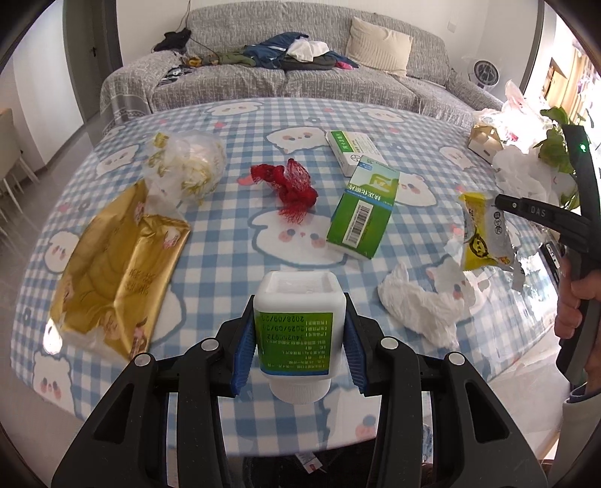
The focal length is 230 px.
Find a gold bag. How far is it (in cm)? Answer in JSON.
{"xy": [111, 288], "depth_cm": 14.9}
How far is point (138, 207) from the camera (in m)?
0.178
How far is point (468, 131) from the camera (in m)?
0.524
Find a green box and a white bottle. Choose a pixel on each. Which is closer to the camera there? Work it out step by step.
Green box: at (360, 221), depth ≈ 20.3 cm
White bottle: at (299, 307), depth ≈ 9.1 cm
Depths: 9.1 < 20.3
Closer to the camera: white bottle
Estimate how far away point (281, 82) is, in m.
0.808
